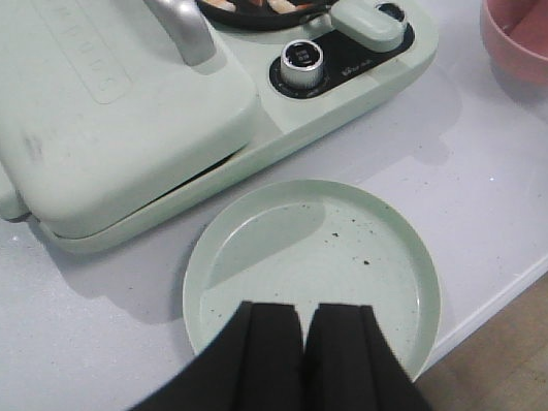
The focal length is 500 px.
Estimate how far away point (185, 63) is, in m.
0.34
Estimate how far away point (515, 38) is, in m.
0.50
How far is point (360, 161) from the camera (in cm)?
44.0
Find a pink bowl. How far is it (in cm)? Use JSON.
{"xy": [546, 45], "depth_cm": 49.0}
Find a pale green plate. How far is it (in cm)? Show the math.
Location: (308, 243)
Endpoints: (190, 259), (437, 286)
Apparent size = sqrt((437 - 190)**2 + (286 - 259)**2) = 248 px
True size ~ 18.3 cm
Depth = focal length * true size / apparent size = 500 * 18.3 / 248 = 36.9 cm
